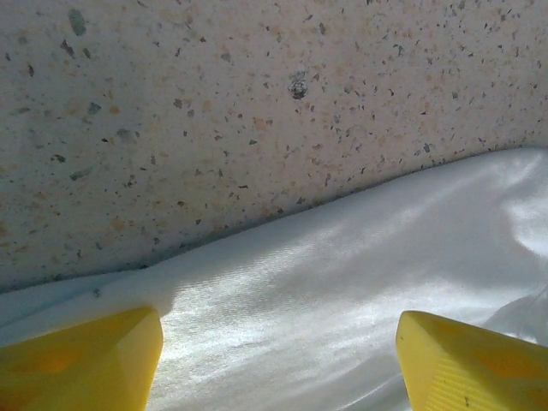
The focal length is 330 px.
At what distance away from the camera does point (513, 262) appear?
0.210m

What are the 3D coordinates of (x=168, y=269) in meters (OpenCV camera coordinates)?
(-0.034, 0.020, 0.105)

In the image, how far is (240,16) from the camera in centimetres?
9.5

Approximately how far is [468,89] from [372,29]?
0.063m

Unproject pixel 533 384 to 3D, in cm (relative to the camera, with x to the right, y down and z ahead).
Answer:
(4.5, 3.1, 5.8)

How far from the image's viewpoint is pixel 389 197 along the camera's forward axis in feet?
0.467

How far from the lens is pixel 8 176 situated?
8.1 cm

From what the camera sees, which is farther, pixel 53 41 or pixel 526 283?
pixel 526 283

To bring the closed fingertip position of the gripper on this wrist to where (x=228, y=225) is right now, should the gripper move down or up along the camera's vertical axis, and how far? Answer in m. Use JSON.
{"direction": "up", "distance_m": 0.027}

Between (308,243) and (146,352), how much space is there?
69mm

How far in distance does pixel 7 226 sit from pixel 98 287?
0.028 metres

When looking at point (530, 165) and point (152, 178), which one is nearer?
point (152, 178)

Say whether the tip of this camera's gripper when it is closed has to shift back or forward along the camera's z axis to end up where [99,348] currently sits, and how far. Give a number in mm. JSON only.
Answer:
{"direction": "back", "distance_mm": 25}

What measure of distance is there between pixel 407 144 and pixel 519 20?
0.082 meters

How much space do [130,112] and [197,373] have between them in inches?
3.76

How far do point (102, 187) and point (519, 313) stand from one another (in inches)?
10.92

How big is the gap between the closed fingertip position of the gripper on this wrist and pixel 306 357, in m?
0.068

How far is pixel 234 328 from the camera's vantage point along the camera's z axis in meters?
0.126

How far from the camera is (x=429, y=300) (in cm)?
17.8

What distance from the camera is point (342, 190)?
0.435 ft

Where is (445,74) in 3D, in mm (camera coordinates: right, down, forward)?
(73, -55, 140)

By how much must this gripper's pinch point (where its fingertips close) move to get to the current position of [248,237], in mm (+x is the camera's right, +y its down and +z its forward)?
(-10, -23, 24)

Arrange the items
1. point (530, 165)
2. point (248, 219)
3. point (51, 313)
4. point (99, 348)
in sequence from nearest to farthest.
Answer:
1. point (99, 348)
2. point (51, 313)
3. point (248, 219)
4. point (530, 165)

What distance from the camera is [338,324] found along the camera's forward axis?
15.4cm

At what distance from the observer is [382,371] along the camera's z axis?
182 millimetres

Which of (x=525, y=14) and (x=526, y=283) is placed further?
(x=526, y=283)

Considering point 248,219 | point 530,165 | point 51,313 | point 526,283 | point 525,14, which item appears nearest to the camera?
point 51,313
